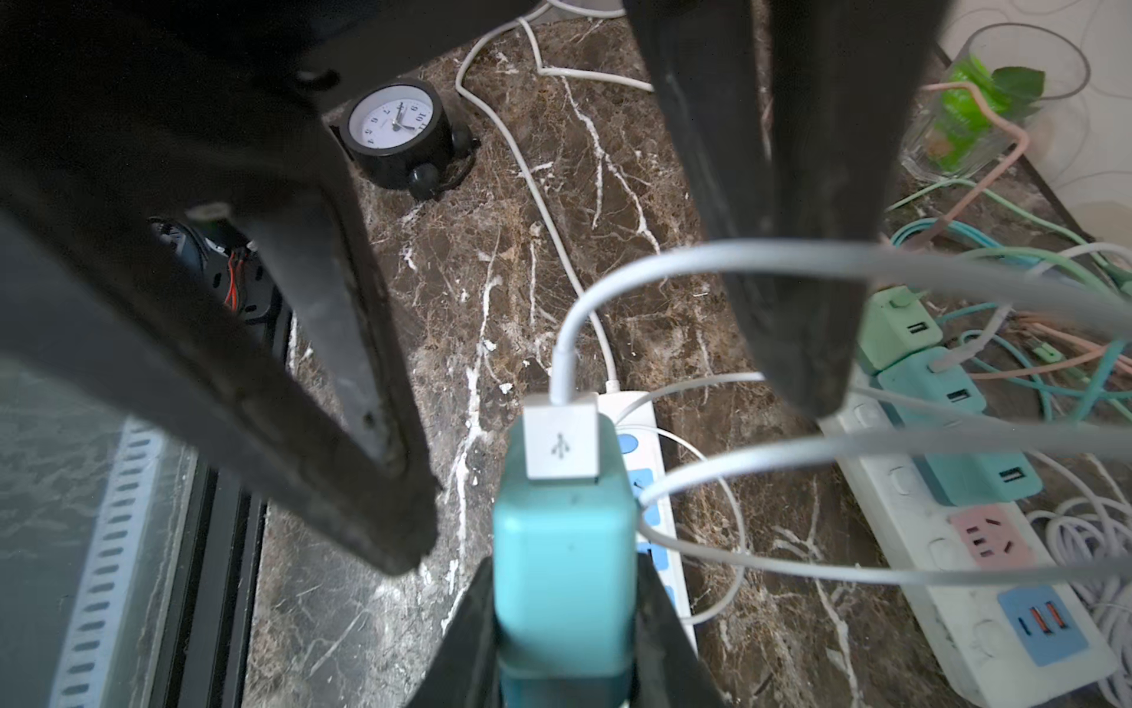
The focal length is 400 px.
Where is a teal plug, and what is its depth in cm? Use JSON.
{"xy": [563, 522], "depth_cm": 6.7}
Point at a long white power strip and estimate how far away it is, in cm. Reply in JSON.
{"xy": [996, 630], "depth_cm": 22.5}
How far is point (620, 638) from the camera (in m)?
0.07
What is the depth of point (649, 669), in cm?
6.5
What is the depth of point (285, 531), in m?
0.30
